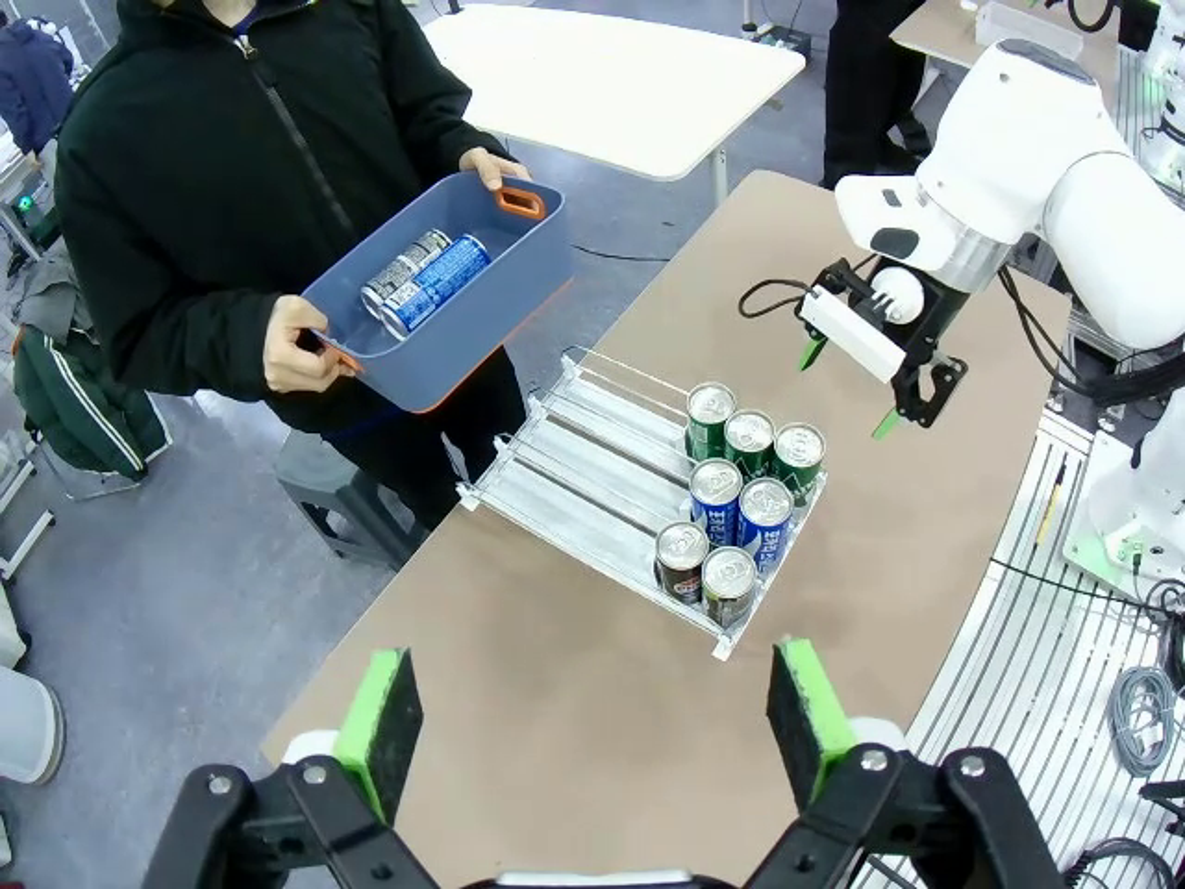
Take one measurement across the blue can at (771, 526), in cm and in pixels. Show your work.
Actual size ≈ 4.8 cm
Edge pixels: (739, 525), (789, 528)
Size in the image = √((789 - 739)² + (528 - 525)²) = 50 px
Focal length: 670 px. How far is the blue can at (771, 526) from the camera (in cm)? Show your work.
Distance from the camera = focal length × actual size / size in the image = 670 × 4.8 / 50 = 64.3 cm
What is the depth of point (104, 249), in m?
0.558
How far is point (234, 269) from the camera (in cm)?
65.9
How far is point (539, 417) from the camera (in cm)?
87.6
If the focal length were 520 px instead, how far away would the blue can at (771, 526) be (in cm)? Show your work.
Distance from the camera = focal length × actual size / size in the image = 520 × 4.8 / 50 = 49.9 cm
